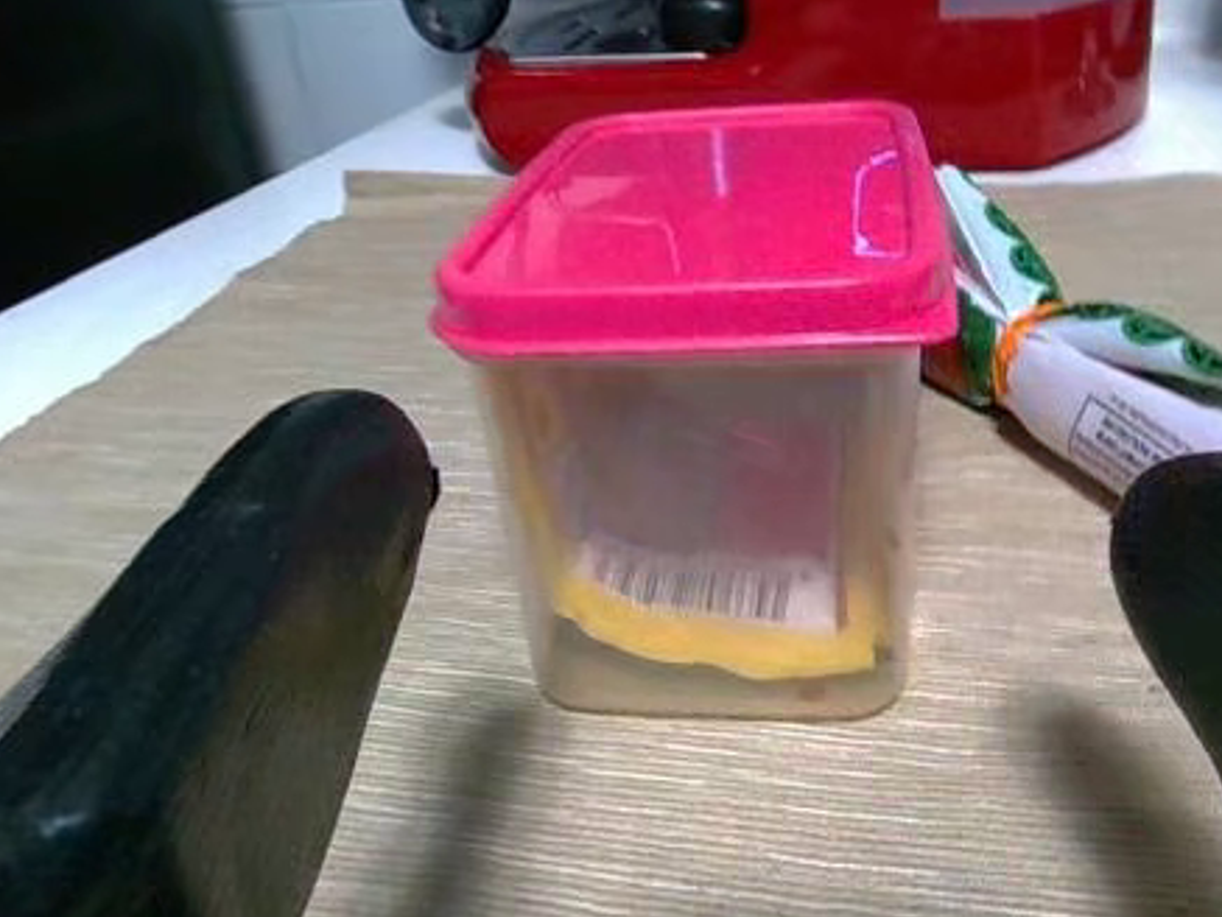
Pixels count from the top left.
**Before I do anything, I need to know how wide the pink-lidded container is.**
about 54 mm

